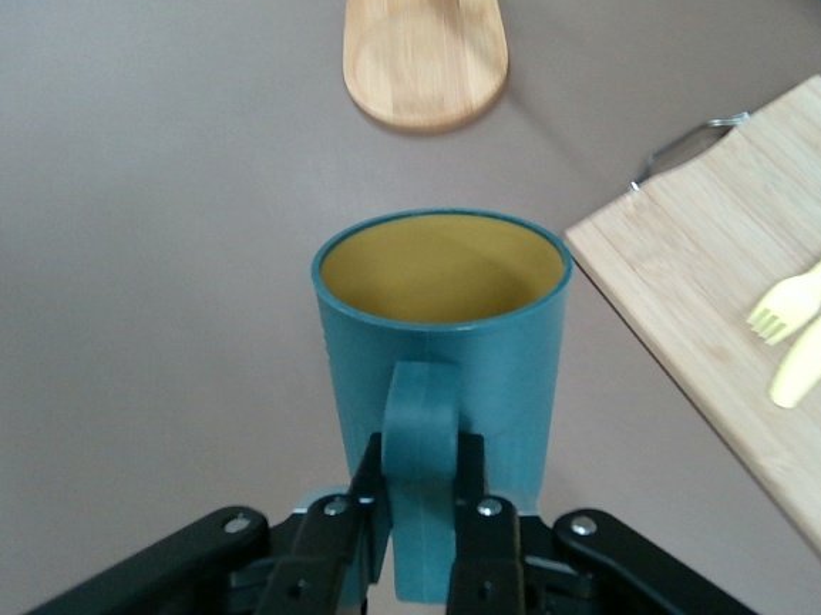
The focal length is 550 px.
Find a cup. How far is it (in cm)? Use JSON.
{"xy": [444, 301], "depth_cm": 21.9}
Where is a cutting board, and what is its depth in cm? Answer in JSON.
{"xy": [685, 252], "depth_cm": 36.1}
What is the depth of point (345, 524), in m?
0.112
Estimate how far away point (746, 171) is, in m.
0.382
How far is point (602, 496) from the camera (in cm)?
32.0
